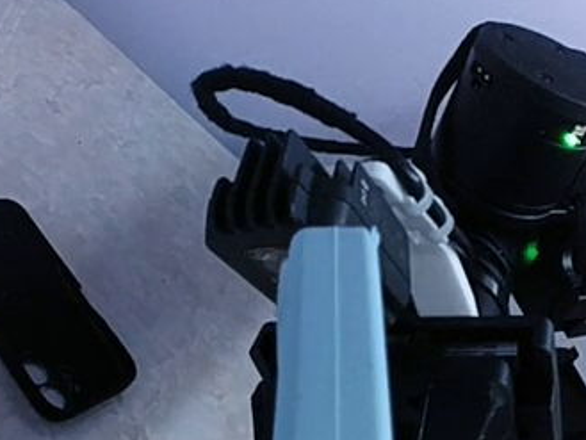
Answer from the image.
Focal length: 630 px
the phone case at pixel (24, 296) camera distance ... 34.5 cm.
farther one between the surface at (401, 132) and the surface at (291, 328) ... The surface at (401, 132).
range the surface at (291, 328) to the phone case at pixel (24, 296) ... 30.9 cm.
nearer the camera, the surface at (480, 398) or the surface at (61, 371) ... The surface at (480, 398).
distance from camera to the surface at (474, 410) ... 15.9 cm.
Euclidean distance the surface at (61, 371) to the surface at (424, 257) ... 23.9 cm.
